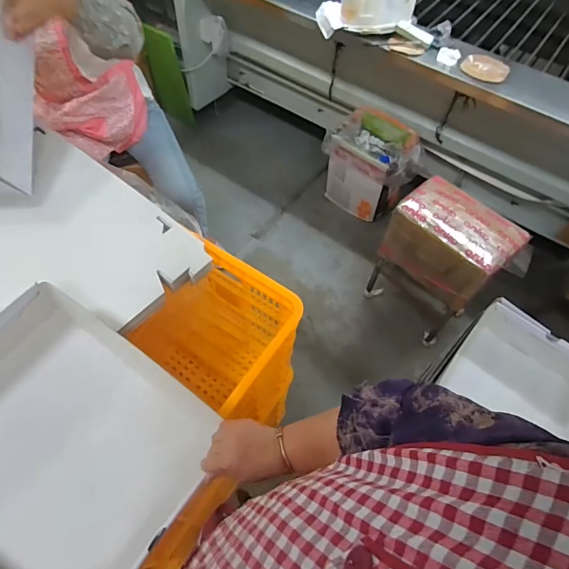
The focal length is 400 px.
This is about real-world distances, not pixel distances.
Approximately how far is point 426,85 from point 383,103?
211 millimetres

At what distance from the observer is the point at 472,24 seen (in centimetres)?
175.1

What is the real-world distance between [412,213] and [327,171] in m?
0.760

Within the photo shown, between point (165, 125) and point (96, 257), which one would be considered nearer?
point (96, 257)

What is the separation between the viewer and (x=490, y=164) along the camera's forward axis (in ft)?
5.369

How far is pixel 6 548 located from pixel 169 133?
47.09 inches

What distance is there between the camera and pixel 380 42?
1404 mm

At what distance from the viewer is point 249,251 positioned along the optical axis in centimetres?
178.2

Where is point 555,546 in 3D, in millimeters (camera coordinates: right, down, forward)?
(135, 131, 199)

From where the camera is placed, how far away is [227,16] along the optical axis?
1847 mm

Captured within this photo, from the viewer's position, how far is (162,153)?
1.337m

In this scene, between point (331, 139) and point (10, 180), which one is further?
point (331, 139)

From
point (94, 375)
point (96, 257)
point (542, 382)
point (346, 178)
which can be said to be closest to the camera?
point (94, 375)

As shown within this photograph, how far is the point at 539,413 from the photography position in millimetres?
990

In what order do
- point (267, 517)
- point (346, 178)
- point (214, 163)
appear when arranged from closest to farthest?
point (267, 517), point (346, 178), point (214, 163)

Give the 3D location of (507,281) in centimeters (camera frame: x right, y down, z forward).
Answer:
(97.6, -1.3, 174.2)

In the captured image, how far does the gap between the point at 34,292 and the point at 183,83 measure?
5.927 feet

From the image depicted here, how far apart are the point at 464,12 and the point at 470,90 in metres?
0.599

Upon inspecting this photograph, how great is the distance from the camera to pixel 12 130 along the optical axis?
783 mm

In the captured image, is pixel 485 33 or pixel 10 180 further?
pixel 485 33

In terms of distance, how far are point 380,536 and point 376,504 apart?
0.072 feet

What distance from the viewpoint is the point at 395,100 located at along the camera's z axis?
1649mm

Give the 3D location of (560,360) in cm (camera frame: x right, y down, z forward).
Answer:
(70.4, 19.4, 101.9)
